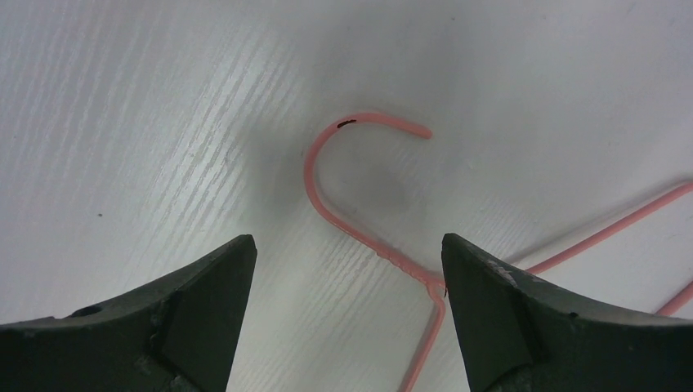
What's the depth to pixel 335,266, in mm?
172 millimetres.
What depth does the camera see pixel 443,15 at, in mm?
142 millimetres.
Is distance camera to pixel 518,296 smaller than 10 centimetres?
Yes.
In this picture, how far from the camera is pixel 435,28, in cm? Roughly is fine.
14 centimetres.
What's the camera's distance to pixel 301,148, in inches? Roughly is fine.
6 inches.
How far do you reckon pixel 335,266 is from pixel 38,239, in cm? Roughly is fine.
13 centimetres.
